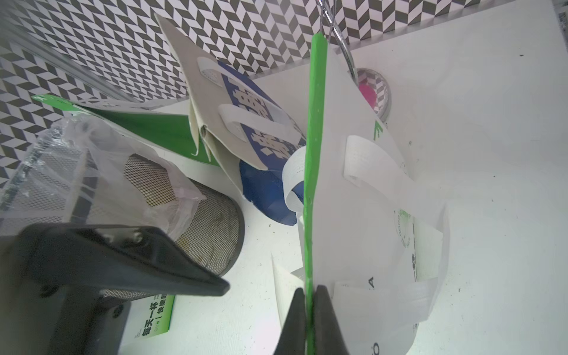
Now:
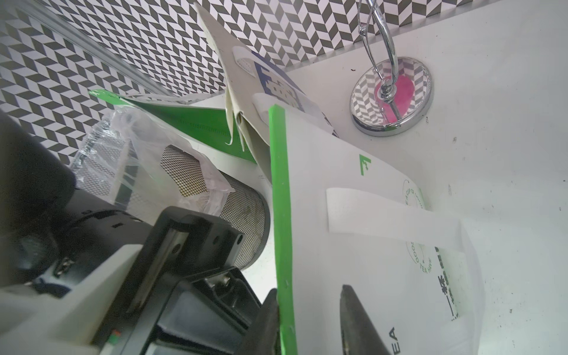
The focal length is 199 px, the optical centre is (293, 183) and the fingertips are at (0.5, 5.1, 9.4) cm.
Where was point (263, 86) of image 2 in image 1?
[230, 95]
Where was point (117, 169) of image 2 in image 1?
[73, 181]
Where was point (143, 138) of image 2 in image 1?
[103, 147]
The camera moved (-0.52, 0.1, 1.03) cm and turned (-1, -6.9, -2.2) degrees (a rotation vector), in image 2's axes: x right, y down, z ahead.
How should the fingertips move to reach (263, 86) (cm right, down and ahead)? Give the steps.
Match in image 1: (230, 95)
Lens distortion: small
With the camera's turn undone = (230, 95) rotated by (1, 6.9, 2.2) degrees = (258, 92)
Shift in y = 92 - 86 = 6 px, too small to triangulate
Depth by eye ~ 20.6 cm
Right of the camera ~ -3.2 cm
Down from the camera ~ -9.4 cm
Offset = (right, down, depth) - fingertips = (-3.2, -9.4, 20.6) - (0.5, 5.1, 9.4) = (-3.7, -14.5, 11.2) cm
Between the fingers? no
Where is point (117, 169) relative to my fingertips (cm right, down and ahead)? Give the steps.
Match in image 1: (73, 181)
Lens distortion: small
With the camera's turn undone = (73, 181) rotated by (1, 6.9, 2.2) degrees = (120, 171)
Shift in x = 120 - 117 = 3 px, too small to triangulate
Depth by eye ~ 20.5 cm
Right of the camera ~ -18.3 cm
Down from the camera ~ -1.3 cm
Offset = (right, down, depth) - fingertips = (-18.3, -1.3, 20.5) - (0.5, 5.1, 9.4) = (-18.8, -6.4, 11.1) cm
Between the fingers? no
